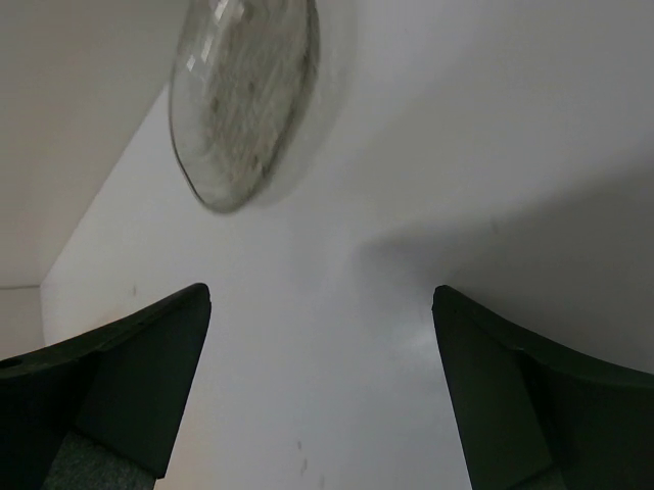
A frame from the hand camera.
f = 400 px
Find the depth of point (173, 438). Tell me briefly.
Answer:
Roughly 5 inches from the viewpoint.
distance from point (72, 264) to point (22, 250)? Tell me briefly.
Answer:
About 4 inches apart.
Report the depth value at point (403, 46). Answer in a sentence.
Answer:
The camera is 6 inches from point (403, 46).
Depth to point (72, 264), please. Tell me briefly.
Answer:
Maybe 23 inches.
Point (542, 219) or point (22, 250): which one is farther away from the camera? Answer in a sentence.
Answer:
Point (22, 250) sits farther back.
